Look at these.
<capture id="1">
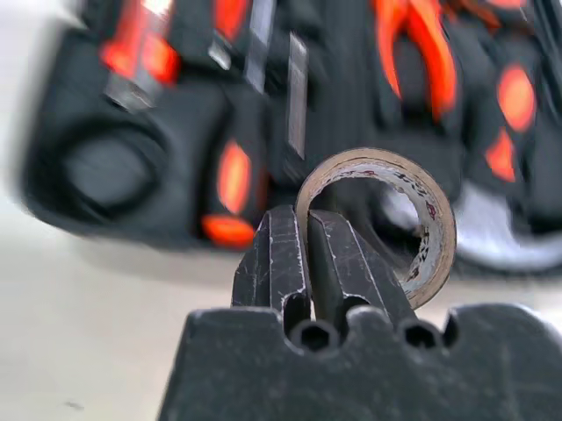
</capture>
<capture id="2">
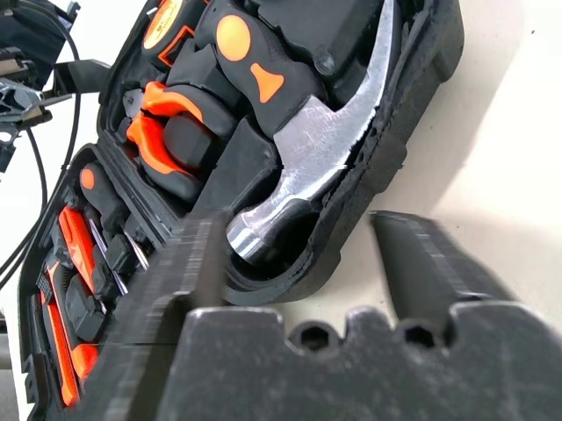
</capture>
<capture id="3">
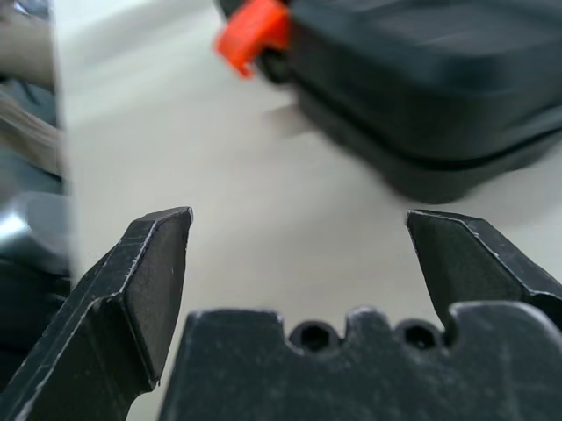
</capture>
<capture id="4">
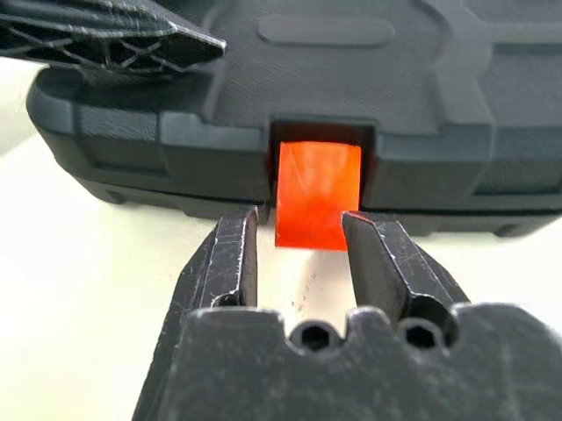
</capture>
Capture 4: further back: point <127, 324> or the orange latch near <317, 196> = point <127, 324>
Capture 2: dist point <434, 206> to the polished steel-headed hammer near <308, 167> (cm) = 4.6
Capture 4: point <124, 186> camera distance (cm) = 14.6
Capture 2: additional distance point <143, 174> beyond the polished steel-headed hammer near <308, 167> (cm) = 7.8
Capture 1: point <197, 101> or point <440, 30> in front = point <197, 101>
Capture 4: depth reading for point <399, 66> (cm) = 13.3
